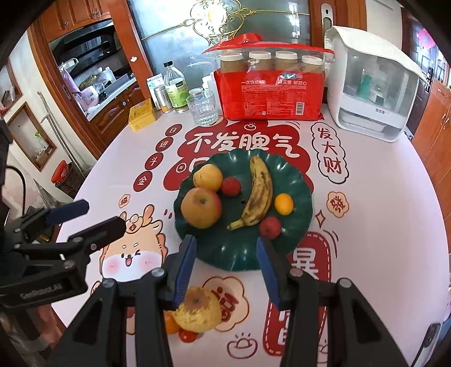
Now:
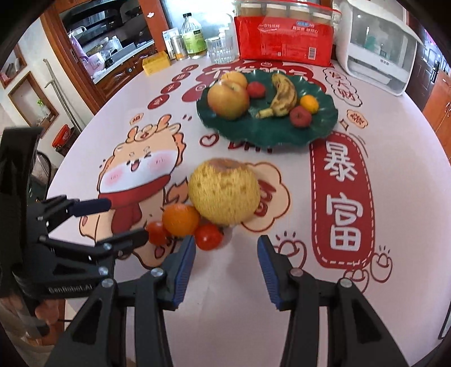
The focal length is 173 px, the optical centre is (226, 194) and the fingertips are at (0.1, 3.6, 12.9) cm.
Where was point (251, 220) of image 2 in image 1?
[218, 324]
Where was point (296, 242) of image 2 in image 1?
[250, 339]
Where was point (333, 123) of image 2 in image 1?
[304, 227]
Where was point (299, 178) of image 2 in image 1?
[260, 292]
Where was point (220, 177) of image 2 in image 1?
[188, 315]
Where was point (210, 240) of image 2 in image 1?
[189, 338]
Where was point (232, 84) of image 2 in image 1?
[204, 193]
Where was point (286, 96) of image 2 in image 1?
[257, 205]
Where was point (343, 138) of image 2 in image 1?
[314, 238]
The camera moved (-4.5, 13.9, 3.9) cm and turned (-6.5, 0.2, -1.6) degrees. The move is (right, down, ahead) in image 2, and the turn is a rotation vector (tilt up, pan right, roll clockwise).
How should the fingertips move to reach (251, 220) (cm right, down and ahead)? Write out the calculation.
Same point in image 1: (218, 324)
Lens distortion: too large to triangulate
Depth ≈ 18.5 cm
Right of the camera = (x - centre x) · depth / focal length = (251 - 226) · 18.5 / 173 = 2.7 cm
Down from the camera = (y - centre y) · depth / focal length = (220 - 194) · 18.5 / 173 = 2.8 cm
From the fingertips = (right, down, depth) - fingertips = (2.7, 2.8, 18.5) - (0.1, 3.6, 12.9) = (2.6, -0.8, 5.6) cm
Would the fingertips close on that exact spot? no
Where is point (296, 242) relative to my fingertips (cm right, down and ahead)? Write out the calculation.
Same point in image 1: (250, 339)
Lens distortion: too large to triangulate
Depth ≈ 16.6 cm
Right of the camera ≈ 7.4 cm
Down from the camera ≈ 5.0 cm
From the fingertips = (right, down, depth) - fingertips = (7.4, 5.0, 16.6) - (0.1, 3.6, 12.9) = (7.3, 1.4, 3.7) cm
Would the fingertips close on that exact spot? no
